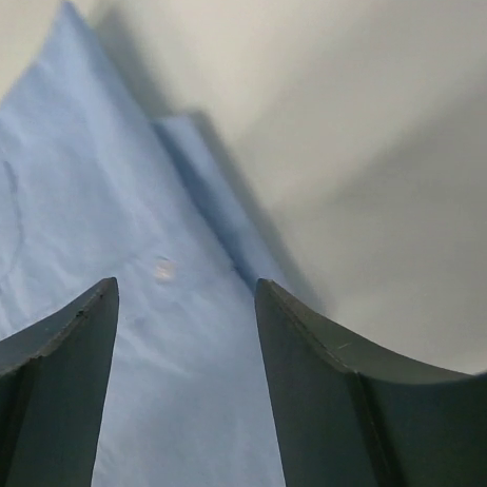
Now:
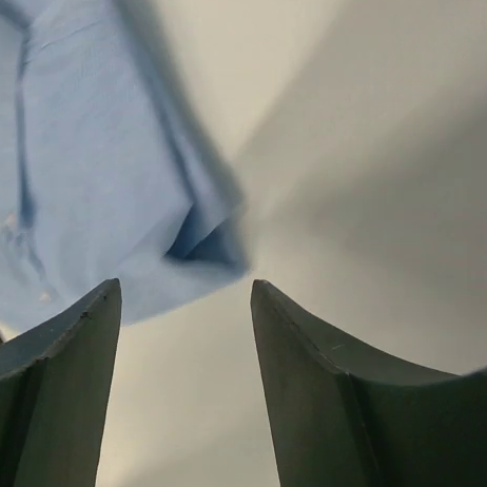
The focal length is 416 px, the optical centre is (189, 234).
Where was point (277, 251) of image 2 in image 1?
hidden
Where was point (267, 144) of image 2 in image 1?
hidden
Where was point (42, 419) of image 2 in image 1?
on the gripper
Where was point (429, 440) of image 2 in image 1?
on the gripper
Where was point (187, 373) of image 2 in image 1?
out of view
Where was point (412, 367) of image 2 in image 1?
on the gripper
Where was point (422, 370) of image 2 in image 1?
on the gripper
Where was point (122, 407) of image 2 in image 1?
out of view
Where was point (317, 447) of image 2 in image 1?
on the gripper
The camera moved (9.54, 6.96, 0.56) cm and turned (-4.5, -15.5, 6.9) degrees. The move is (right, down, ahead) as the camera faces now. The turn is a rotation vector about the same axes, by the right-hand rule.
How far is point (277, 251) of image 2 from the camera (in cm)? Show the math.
Same point in image 1: hidden, so can't triangulate
Depth by eye ~ 19.6 cm
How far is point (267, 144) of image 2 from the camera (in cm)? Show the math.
Same point in image 1: hidden, so can't triangulate
Depth by eye ~ 18.4 cm
